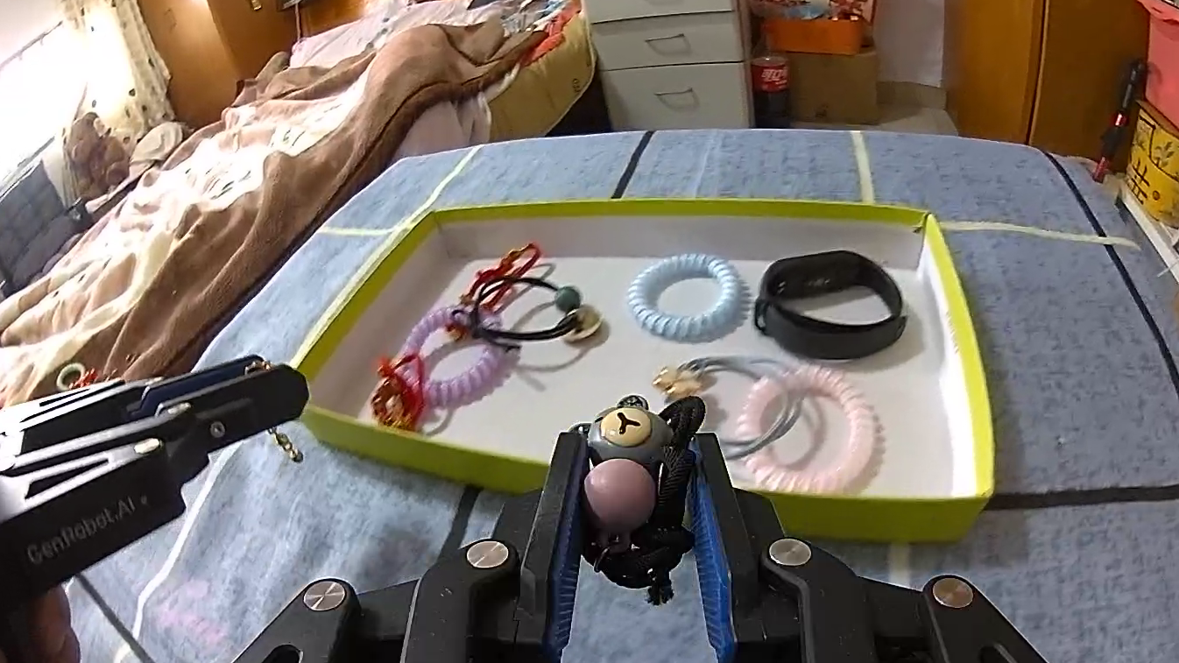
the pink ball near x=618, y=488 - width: 14 millimeters
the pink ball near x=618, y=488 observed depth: 100 millimeters
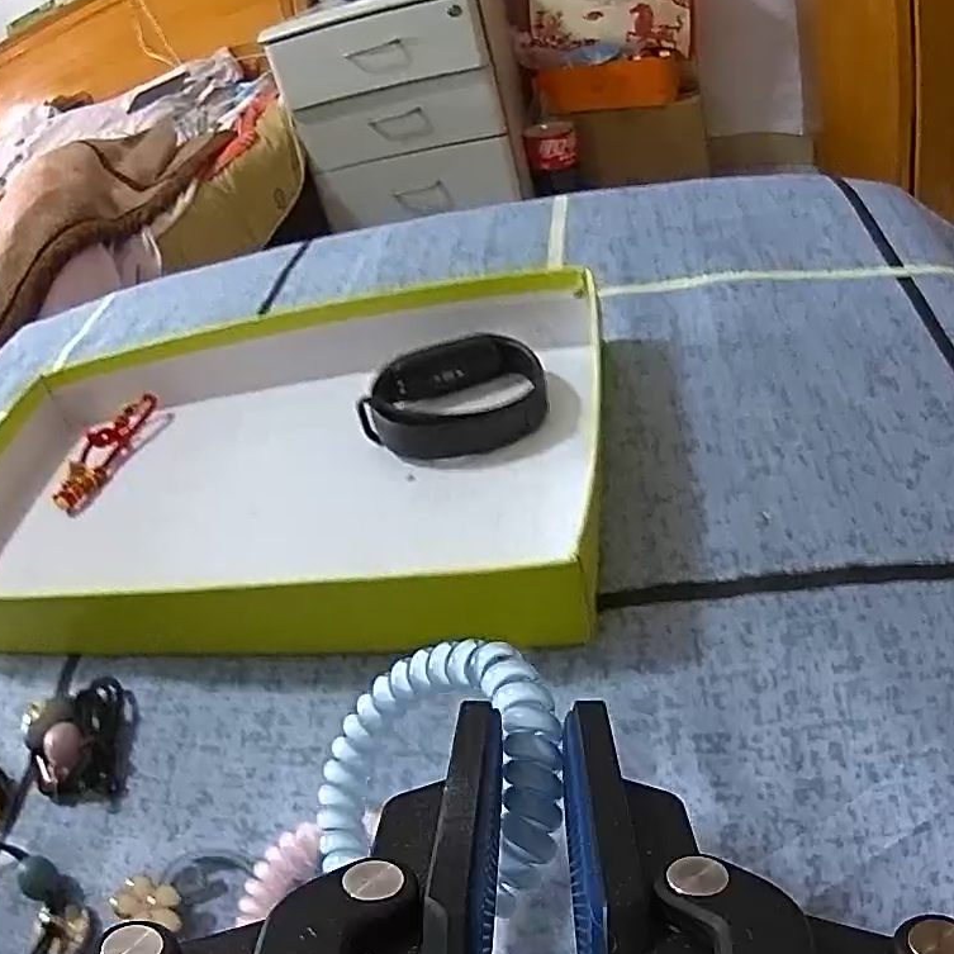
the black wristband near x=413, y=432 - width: 69 millimeters
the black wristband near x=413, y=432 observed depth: 253 millimeters
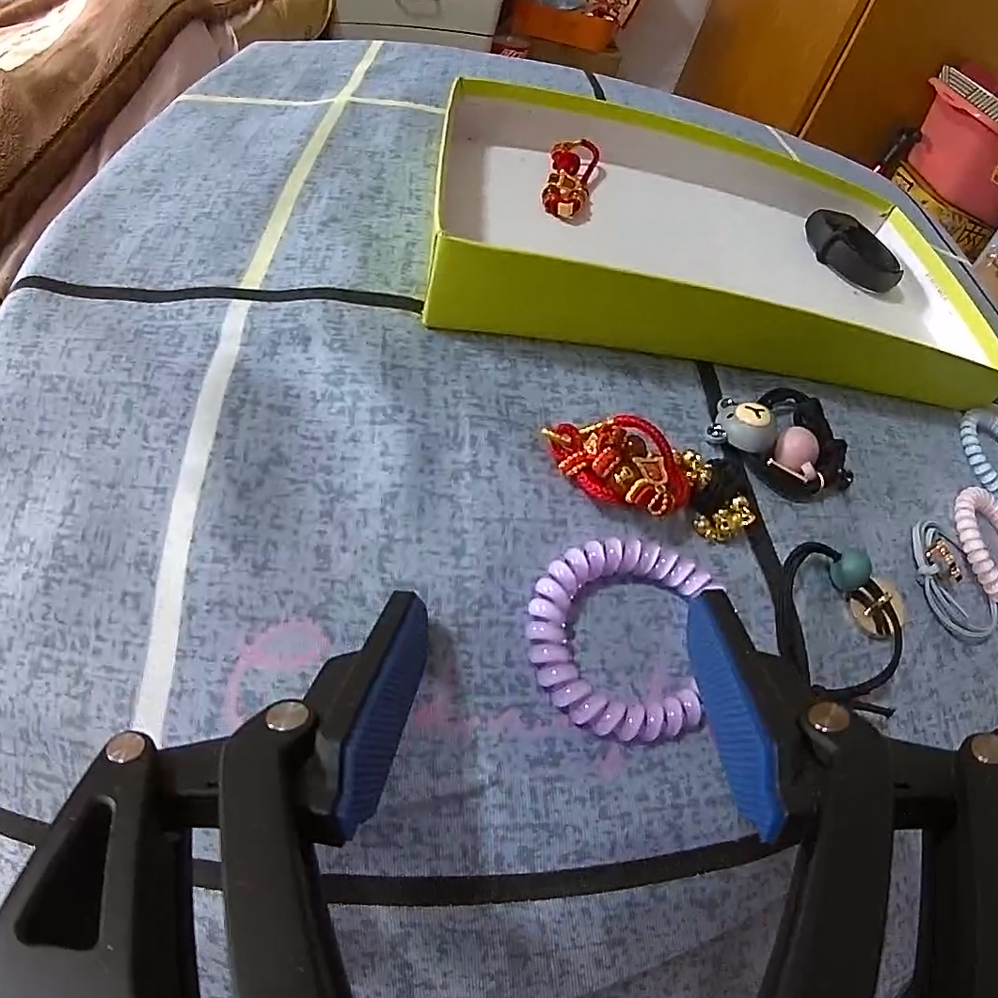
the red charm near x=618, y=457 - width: 39 millimeters
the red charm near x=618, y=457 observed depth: 145 millimeters
